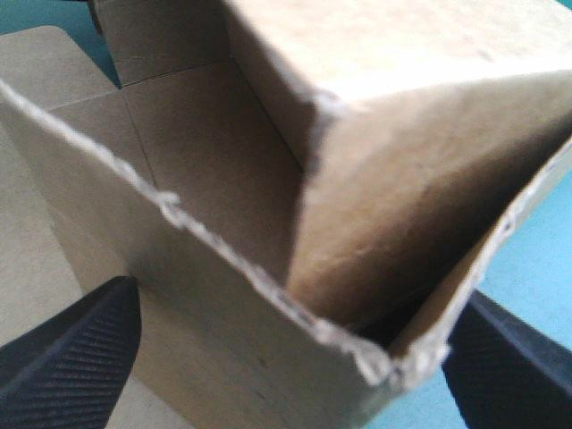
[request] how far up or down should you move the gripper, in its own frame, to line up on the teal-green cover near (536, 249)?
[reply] Shift 0.059 meters down.
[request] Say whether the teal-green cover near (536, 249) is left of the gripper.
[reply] no
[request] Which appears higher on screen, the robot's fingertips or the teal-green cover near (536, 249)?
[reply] In the photo, the teal-green cover near (536, 249) appears higher than the robot's fingertips.
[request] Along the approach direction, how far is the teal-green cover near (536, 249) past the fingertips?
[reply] 0.147 meters from the fingertips.
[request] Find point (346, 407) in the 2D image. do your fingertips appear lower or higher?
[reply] The fingertips are higher in the 2D image.
